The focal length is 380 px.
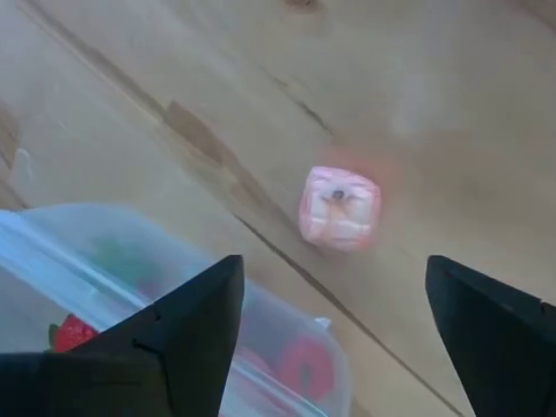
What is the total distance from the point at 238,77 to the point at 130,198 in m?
0.084

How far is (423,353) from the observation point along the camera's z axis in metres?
0.149

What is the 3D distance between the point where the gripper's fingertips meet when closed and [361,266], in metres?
0.042

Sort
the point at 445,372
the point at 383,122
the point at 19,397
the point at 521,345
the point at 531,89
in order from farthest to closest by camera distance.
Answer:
the point at 445,372
the point at 383,122
the point at 531,89
the point at 521,345
the point at 19,397

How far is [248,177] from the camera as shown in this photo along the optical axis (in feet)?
0.511

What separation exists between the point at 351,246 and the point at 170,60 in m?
0.102

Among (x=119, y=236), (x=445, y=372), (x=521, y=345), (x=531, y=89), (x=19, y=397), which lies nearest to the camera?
(x=19, y=397)

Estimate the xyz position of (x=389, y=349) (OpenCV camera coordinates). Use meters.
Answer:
(0.047, 0.059, 0.155)

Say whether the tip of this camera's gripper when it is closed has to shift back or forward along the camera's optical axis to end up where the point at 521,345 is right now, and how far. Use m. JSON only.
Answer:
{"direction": "back", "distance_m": 0.043}

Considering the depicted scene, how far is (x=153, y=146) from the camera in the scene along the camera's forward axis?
0.171 m

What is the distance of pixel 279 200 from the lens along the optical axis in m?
0.153

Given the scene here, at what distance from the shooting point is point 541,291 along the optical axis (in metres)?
0.122

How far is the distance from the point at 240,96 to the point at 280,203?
1.73 inches

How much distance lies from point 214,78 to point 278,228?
0.211 ft

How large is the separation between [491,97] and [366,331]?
0.102m

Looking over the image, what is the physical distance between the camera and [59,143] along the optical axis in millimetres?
195

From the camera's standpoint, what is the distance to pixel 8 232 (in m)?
0.130

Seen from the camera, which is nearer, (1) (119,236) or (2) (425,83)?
(2) (425,83)

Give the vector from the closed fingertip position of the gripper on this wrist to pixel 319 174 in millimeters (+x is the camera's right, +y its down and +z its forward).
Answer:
(-6, -29, 14)

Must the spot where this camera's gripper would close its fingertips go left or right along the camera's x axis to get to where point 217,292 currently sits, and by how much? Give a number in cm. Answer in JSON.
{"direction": "left", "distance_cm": 3.3}

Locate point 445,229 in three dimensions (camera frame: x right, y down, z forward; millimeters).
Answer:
(59, 8, 129)

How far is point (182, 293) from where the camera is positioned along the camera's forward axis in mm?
81

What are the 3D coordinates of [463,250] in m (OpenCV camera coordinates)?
(0.066, 0.015, 0.129)

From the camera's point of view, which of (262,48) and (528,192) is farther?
(262,48)

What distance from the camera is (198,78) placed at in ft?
0.493

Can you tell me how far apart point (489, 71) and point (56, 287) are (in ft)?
0.476
